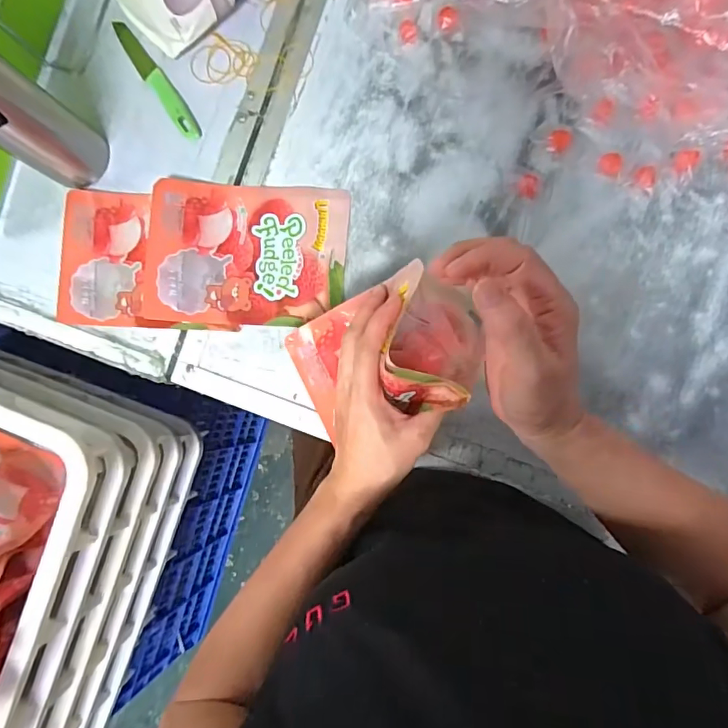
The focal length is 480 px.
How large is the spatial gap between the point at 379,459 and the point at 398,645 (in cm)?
14.4

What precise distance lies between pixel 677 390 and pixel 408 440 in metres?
0.293

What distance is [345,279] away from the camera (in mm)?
534

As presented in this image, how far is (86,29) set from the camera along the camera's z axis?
1.981 ft

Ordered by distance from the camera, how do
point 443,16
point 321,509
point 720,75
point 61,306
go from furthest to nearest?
point 61,306, point 443,16, point 720,75, point 321,509

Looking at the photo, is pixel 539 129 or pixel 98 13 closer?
pixel 539 129

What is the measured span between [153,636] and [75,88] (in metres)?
0.940

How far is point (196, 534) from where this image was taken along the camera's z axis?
101.0 centimetres

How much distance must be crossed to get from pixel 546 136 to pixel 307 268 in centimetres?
28.8

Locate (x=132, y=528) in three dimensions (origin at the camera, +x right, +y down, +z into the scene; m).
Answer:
(-0.296, 0.212, 0.628)

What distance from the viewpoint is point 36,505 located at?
0.502 meters

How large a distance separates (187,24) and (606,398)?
60.0cm

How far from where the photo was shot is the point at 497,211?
20.07 inches

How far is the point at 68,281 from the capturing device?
0.575m

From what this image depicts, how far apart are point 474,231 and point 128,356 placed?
418 mm

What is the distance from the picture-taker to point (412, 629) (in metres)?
0.252

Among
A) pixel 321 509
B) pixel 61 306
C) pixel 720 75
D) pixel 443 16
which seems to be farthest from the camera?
pixel 61 306

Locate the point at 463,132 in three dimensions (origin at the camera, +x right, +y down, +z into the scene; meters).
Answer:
(0.108, -0.251, 0.524)

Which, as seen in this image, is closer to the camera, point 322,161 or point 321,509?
point 321,509

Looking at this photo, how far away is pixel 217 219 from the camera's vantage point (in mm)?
558

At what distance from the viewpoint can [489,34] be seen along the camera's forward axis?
0.525 metres

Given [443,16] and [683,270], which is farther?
[443,16]

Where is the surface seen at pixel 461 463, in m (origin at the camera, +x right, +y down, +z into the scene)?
(0.102, 0.104, 0.500)
